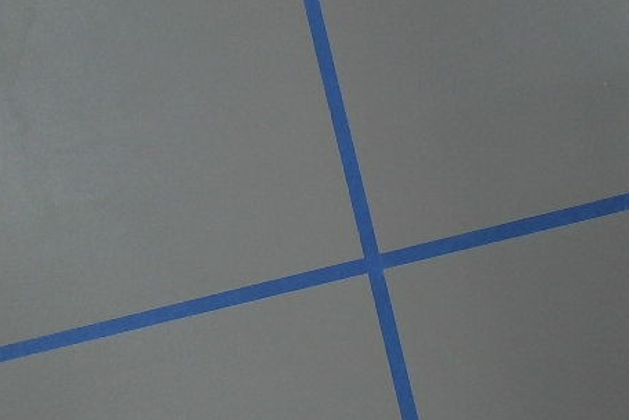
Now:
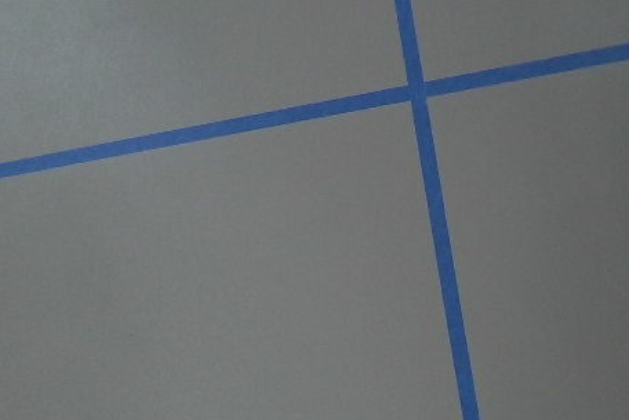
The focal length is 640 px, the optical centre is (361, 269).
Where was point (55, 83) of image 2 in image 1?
[24, 272]
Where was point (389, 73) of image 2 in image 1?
[345, 247]
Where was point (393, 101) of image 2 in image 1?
[351, 275]
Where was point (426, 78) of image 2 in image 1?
[382, 250]
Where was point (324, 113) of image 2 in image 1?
[286, 289]
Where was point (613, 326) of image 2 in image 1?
out of view
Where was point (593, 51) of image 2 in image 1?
[540, 217]
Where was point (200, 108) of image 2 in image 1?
[165, 290]
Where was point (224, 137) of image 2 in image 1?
[190, 317]
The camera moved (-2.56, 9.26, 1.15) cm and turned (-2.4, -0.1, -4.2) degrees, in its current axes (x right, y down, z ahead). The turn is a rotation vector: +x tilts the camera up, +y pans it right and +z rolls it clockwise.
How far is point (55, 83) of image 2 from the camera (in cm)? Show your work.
In image 1: (24, 272)
Lens distortion: small
Without the rotation = (24, 272) rotated by (2.4, 0.1, 4.2) degrees = (27, 221)
Shift in y = 221 - 83 = 138 px
Pixels from centre = 221 - 269 = -48 px
Depth = (focal length * move down - pixels from centre * move ahead) / shift = (640 * 9.26 - (-48) * 1.15) / 138 = (5926.4 - (-55.2)) / 138 = 5981.6 / 138 = 43.3 cm
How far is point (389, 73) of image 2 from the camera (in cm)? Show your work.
In image 1: (345, 247)
Lens distortion: small
Without the rotation = (345, 247) rotated by (2.4, 0.1, 4.2) degrees = (349, 219)
Shift in y = 219 - 73 = 146 px
Pixels from centre = 219 - 269 = -50 px
Depth = (focal length * move down - pixels from centre * move ahead) / shift = (640 * 9.26 - (-50) * 1.15) / 146 = (5926.4 - (-57.5)) / 146 = 5983.9 / 146 = 41.0 cm
